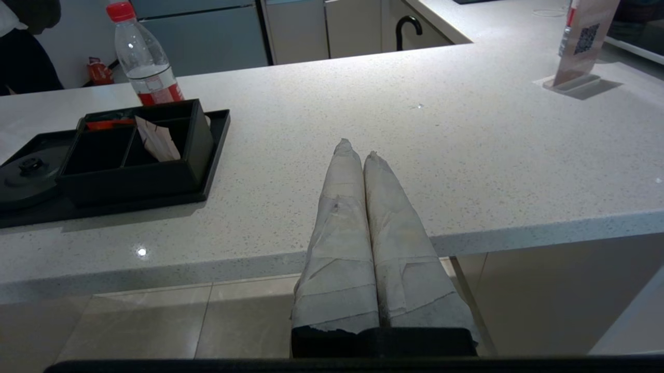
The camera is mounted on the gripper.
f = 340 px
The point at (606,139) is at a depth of 17.1 inches.
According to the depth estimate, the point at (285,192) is 16.6 inches from the camera.
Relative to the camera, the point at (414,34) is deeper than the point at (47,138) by 17.1 inches.
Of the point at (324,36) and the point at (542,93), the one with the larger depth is the point at (324,36).
